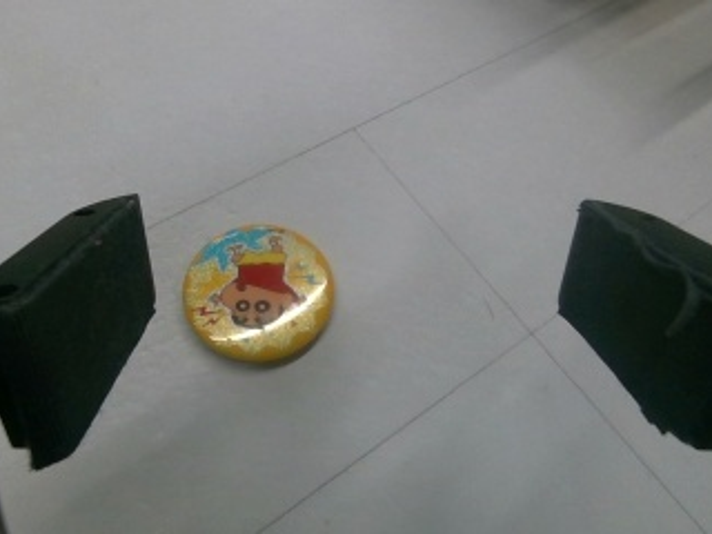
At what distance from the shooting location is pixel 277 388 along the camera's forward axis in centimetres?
13.1

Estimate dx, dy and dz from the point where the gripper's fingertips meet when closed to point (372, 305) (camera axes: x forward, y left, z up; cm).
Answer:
(3.7, -0.7, -1.6)

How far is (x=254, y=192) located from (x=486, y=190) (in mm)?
79

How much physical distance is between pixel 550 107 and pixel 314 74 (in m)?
0.092

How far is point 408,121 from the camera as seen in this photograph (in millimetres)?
180

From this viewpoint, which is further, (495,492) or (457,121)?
(457,121)

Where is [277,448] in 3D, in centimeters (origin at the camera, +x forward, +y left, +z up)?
(12.4, 2.1, -4.7)

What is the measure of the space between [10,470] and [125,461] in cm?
2.8

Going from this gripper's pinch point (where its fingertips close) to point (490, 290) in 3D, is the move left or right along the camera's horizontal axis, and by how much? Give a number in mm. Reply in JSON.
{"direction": "right", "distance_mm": 43}

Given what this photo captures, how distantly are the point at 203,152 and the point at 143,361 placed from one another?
0.075 metres

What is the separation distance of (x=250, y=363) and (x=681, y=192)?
159 mm

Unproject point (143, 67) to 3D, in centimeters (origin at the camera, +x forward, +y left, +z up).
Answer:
(18.1, 8.2, 7.7)

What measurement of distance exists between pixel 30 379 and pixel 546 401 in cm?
12.5

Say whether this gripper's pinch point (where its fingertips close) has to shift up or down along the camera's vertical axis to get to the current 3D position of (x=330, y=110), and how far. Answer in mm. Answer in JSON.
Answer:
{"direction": "up", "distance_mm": 54}

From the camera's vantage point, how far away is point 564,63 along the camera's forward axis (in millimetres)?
203

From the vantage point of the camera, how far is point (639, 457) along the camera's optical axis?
13.3 cm

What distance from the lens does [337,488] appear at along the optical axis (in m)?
0.121

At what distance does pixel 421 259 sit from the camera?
15.4 cm

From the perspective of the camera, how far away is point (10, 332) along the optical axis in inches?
2.28

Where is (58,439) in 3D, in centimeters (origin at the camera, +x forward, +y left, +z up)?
(6.5, 4.2, -2.4)

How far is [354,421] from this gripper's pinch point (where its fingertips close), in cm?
5.0

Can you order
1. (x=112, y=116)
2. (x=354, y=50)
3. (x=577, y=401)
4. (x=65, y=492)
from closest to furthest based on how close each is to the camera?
1. (x=65, y=492)
2. (x=577, y=401)
3. (x=112, y=116)
4. (x=354, y=50)

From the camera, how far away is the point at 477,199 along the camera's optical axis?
0.547 ft

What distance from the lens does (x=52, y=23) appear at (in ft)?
0.615

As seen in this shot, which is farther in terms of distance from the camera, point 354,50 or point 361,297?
point 354,50

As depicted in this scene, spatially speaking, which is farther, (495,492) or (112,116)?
(112,116)

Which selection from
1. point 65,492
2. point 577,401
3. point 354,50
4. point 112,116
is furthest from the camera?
point 354,50
